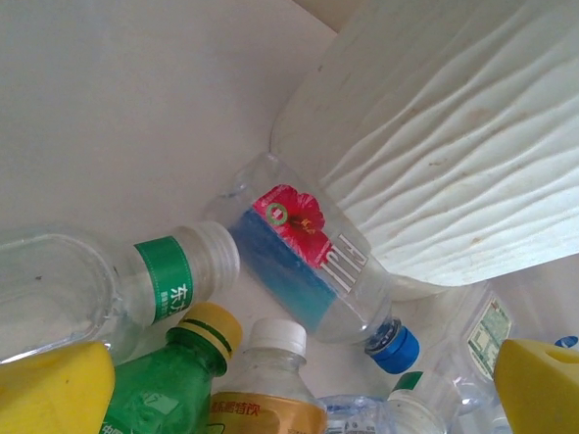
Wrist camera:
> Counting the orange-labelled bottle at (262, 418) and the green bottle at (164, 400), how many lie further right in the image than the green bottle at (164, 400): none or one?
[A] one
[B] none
[A] one
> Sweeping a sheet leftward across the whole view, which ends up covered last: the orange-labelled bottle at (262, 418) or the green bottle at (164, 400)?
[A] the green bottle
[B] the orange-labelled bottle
[A] the green bottle
